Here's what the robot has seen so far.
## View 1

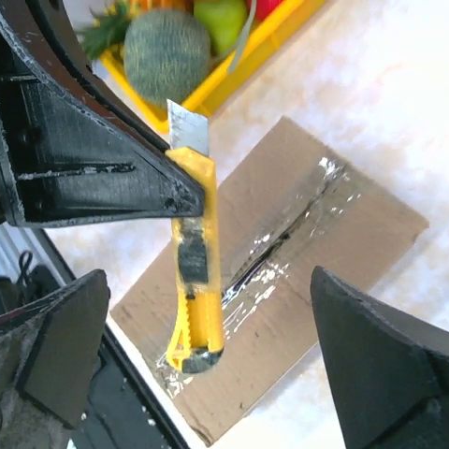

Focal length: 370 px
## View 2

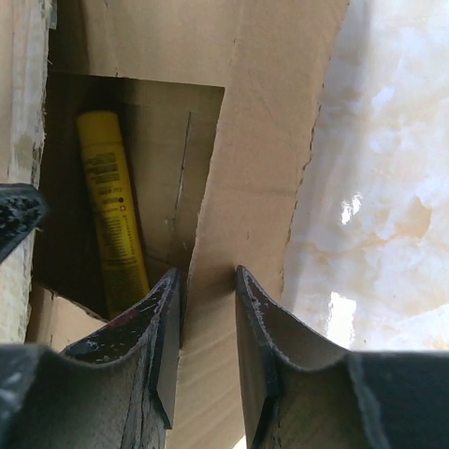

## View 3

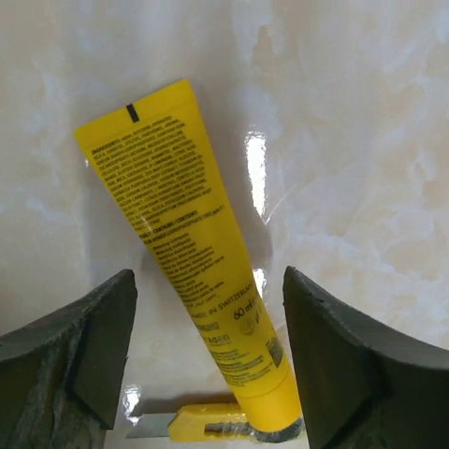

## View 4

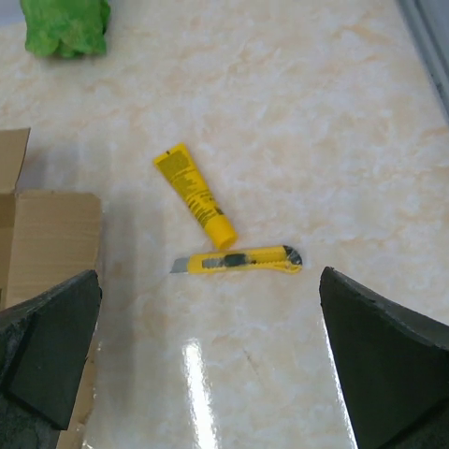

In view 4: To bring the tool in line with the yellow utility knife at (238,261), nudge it right.
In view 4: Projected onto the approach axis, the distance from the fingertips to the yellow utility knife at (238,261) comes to 156mm.
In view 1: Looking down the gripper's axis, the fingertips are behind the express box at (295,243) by 119mm.
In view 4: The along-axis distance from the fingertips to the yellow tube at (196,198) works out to 219mm.
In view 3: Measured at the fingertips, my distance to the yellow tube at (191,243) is 20mm.
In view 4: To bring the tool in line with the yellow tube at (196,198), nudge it left.
